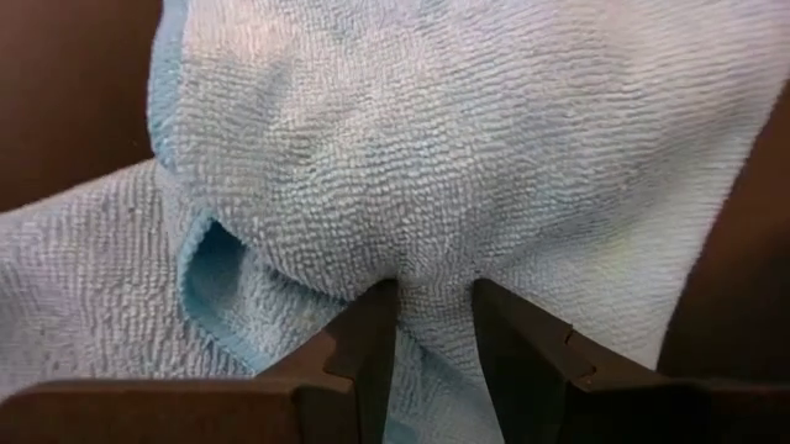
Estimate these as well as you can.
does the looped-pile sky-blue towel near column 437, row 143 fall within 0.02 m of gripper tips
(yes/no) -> No.
